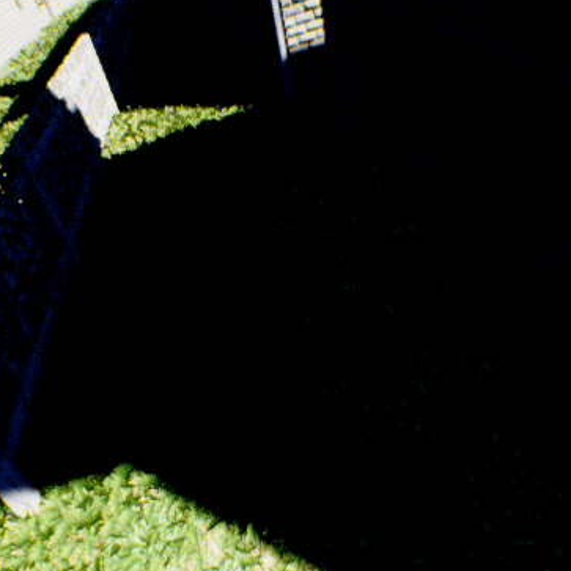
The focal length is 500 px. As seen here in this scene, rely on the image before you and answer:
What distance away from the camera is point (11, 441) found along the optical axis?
9.52ft

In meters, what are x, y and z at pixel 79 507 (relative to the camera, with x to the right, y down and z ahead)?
(-1.25, 1.35, 2.79)

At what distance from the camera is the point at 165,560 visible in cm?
259

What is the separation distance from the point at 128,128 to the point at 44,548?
7.28 m

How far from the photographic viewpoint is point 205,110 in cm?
839

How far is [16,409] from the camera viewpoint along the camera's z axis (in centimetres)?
308

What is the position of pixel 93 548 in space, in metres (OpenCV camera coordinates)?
(-1.11, 1.52, 2.64)

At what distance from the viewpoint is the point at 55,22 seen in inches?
950

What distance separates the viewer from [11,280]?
3630 millimetres

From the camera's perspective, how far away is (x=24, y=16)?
831 inches

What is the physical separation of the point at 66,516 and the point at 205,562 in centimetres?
94

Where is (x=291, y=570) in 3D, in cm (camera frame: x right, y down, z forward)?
(3, 148, 247)

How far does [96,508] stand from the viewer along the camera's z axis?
113 inches

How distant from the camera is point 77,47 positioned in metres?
8.03
